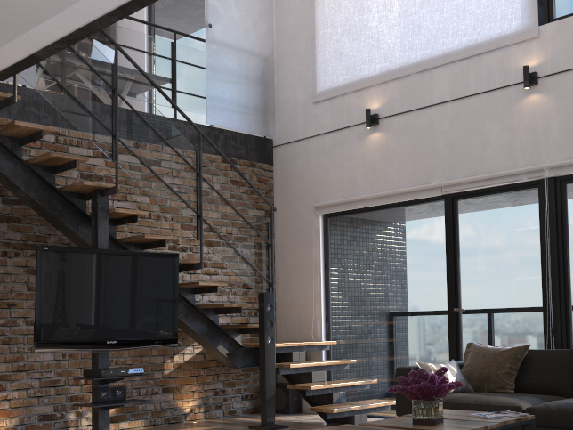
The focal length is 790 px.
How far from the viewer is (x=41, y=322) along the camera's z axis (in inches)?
227

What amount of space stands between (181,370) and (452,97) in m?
3.61

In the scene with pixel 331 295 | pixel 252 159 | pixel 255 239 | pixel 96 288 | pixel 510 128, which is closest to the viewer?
pixel 96 288

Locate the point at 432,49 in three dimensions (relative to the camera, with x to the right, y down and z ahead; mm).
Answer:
(1336, -1504, 7238)

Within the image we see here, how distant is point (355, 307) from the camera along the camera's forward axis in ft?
25.5

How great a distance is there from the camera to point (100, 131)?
624cm

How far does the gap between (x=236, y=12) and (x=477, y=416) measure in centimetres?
557

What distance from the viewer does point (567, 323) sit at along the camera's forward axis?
607cm

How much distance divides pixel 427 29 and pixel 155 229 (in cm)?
314

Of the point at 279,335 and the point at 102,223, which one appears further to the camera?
the point at 279,335

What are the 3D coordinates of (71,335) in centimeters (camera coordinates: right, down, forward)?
(-158, 89, 590)

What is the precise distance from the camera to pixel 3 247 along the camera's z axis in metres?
6.62

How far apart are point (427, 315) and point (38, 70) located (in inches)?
150

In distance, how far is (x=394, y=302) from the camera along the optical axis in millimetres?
7396

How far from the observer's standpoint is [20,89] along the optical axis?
6.90 meters

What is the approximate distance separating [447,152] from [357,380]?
7.48 feet

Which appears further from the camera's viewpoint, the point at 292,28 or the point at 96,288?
the point at 292,28

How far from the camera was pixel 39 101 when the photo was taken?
23.0ft

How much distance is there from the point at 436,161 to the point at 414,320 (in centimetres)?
147

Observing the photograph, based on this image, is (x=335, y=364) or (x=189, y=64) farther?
(x=189, y=64)

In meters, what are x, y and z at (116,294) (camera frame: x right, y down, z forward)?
(-1.31, 0.61, 6.17)

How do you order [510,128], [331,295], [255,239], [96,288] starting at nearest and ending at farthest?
1. [96,288]
2. [510,128]
3. [255,239]
4. [331,295]

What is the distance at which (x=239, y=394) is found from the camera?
805cm
